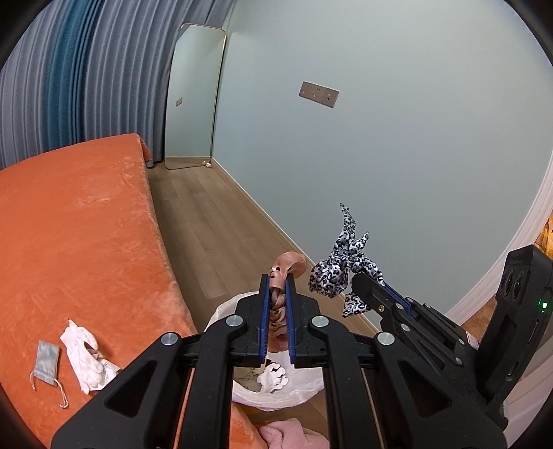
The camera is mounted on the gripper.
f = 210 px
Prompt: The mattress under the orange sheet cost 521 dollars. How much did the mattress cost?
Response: The mattress cost 521 dollars.

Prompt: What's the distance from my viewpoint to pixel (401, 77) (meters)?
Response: Somewhere near 0.587 m.

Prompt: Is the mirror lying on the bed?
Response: No, it's standing upright.

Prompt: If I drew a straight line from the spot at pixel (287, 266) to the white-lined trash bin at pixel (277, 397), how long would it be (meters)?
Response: Close to 0.294 m.

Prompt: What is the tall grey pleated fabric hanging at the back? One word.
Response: Curtain

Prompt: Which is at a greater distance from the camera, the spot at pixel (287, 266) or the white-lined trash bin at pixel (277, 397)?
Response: the white-lined trash bin

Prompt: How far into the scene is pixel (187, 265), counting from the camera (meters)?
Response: I'd say 1.043 m.

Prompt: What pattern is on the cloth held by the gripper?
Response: It has a black and white spotted, animal-print-like pattern.

